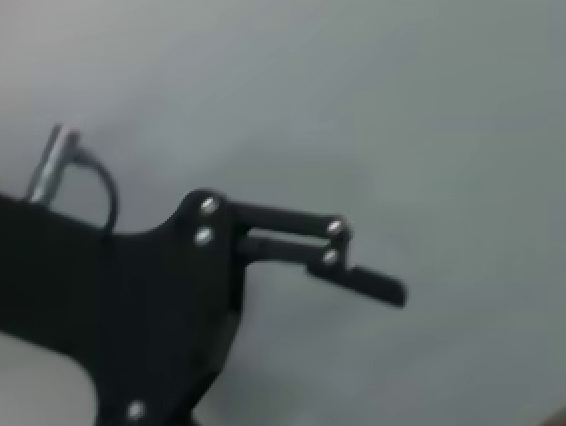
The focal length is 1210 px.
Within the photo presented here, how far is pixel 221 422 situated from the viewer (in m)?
0.457

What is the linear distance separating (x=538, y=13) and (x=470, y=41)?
0.031 metres

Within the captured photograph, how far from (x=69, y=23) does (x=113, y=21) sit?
0.067 feet

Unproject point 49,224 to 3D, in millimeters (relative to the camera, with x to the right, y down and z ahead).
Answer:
(-75, 4, 409)

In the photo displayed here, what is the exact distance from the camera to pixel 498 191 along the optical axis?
0.471 metres

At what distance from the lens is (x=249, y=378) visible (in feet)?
1.516

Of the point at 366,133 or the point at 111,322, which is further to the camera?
the point at 366,133

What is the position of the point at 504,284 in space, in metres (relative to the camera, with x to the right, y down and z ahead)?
(0.083, 0.027, 0.453)

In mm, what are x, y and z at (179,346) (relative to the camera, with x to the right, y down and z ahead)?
(-32, 42, 393)

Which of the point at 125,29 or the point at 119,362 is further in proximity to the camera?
the point at 125,29

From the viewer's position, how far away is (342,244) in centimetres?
39.2

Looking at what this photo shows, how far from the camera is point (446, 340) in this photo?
1.475 ft

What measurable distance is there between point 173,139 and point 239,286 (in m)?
0.128

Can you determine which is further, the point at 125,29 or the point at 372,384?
the point at 125,29

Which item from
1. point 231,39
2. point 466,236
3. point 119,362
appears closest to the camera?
point 119,362

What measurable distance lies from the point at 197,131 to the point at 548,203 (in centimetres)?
15.2

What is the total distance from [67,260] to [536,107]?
0.197 metres

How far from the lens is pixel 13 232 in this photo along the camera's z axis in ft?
1.348

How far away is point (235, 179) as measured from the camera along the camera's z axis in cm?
50.3

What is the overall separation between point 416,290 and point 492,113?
3.24 inches

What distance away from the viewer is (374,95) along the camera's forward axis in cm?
50.5

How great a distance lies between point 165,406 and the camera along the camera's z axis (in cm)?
39.1

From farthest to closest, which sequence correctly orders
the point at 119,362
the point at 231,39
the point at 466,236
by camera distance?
the point at 231,39, the point at 466,236, the point at 119,362
